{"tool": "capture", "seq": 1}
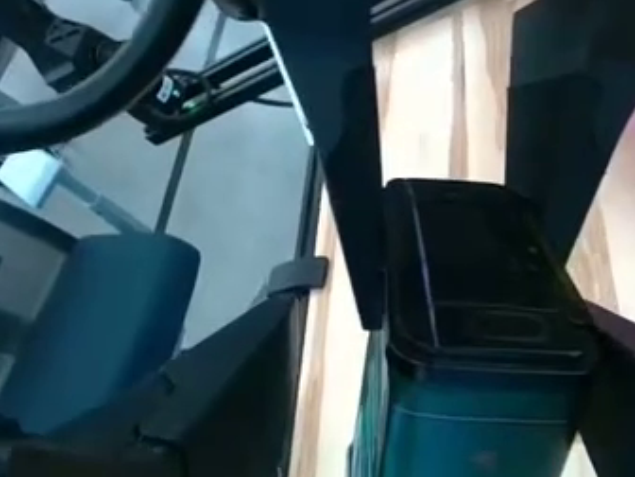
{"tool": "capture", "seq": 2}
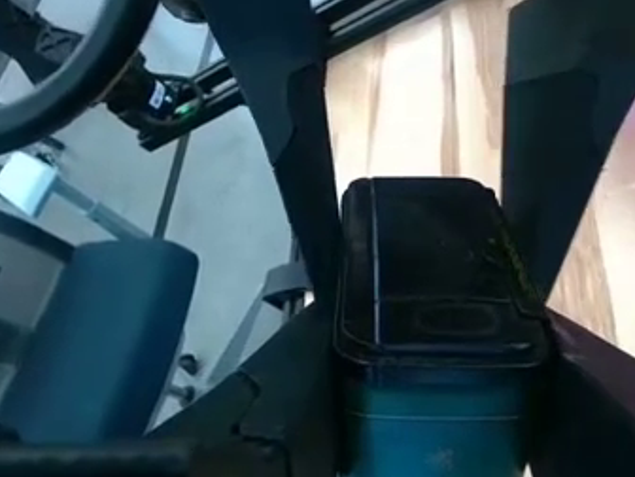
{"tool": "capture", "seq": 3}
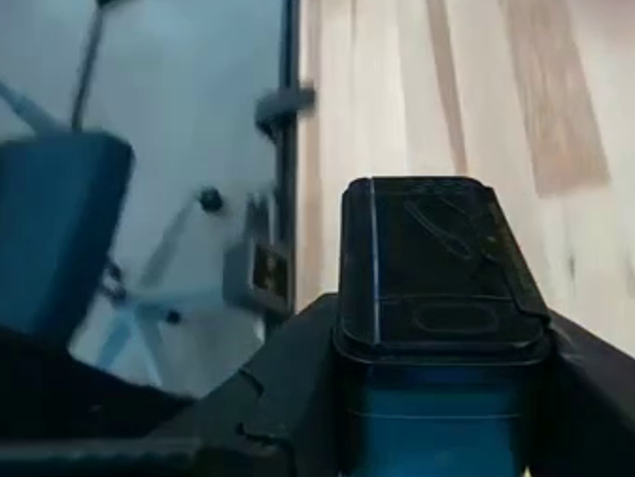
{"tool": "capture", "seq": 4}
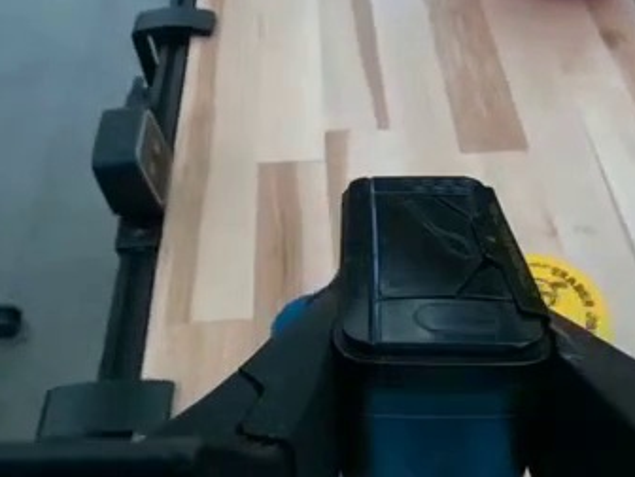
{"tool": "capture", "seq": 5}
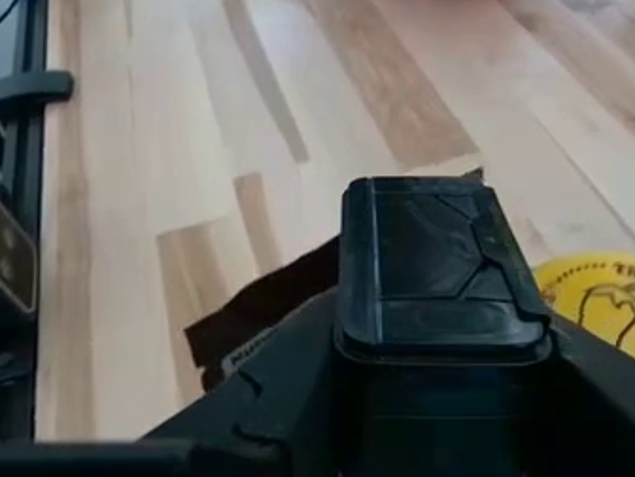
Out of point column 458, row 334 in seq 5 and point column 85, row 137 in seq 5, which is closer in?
Point column 458, row 334 in seq 5 is in front.
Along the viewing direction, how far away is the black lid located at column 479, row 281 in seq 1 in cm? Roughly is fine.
Estimated at 9 cm.
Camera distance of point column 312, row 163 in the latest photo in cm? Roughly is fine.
Approximately 34 cm.
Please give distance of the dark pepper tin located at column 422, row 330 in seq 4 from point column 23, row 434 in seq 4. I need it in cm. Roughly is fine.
They're about 126 cm apart.
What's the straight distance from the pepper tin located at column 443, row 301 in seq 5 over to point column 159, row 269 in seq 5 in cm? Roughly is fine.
About 23 cm.
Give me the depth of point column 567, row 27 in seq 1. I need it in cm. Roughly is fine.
Its depth is about 11 cm.
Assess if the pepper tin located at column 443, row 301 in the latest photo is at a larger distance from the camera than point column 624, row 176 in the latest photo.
no
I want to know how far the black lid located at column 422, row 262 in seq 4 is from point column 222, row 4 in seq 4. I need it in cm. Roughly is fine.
Roughly 46 cm in a straight line.
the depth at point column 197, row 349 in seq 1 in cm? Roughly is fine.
Maybe 8 cm.
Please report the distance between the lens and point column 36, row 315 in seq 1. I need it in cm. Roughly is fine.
Maybe 144 cm.
